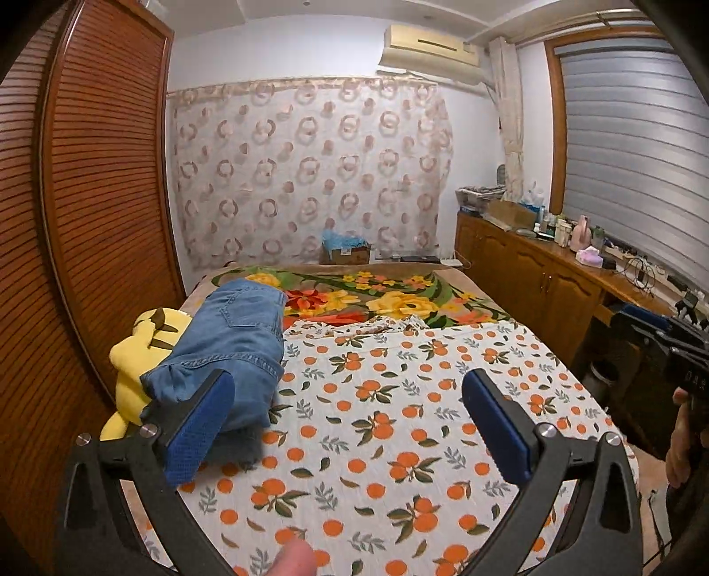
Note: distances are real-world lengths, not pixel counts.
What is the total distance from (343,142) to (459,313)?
4.926 feet

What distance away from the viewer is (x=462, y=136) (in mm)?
1862

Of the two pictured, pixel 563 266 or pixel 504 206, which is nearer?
pixel 563 266

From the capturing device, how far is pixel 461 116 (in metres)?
1.778

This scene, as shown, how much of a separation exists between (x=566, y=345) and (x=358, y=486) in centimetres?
146.0

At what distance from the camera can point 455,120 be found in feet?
5.888

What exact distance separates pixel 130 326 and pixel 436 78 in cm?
251.4

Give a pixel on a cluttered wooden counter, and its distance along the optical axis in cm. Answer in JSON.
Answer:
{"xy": [545, 265], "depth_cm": 128.2}

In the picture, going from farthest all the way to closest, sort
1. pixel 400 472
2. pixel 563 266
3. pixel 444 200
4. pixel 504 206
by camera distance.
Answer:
pixel 444 200
pixel 504 206
pixel 563 266
pixel 400 472

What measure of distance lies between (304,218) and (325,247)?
28.5cm

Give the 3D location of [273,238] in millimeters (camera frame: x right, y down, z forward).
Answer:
(-571, -470, 2070)

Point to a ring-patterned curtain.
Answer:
(309, 173)

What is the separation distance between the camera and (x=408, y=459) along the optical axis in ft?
0.936

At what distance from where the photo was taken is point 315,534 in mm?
200

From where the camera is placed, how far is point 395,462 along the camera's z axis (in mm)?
283

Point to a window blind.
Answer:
(638, 146)

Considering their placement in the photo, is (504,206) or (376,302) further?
(504,206)

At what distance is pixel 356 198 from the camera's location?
2.019 meters

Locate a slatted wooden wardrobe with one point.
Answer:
(89, 186)

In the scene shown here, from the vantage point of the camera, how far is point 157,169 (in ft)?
2.951

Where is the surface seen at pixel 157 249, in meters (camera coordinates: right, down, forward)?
(-0.826, -0.215, 0.985)

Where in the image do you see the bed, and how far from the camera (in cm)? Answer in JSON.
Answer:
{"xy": [509, 354], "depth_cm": 45.2}

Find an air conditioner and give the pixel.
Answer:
(432, 46)
